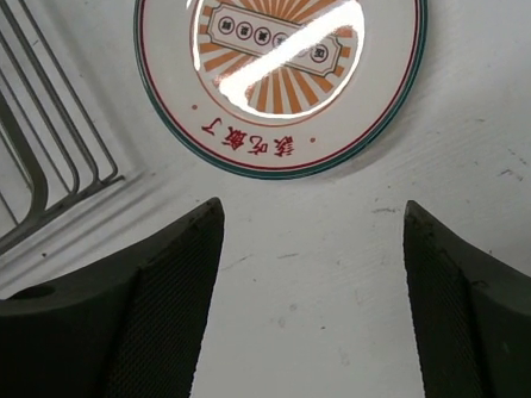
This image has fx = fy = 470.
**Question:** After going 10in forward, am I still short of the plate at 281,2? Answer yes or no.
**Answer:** No

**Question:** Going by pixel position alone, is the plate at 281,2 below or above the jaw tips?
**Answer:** Above

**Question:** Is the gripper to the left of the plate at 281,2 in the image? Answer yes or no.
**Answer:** No

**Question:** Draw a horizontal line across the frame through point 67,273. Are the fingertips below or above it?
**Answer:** Above

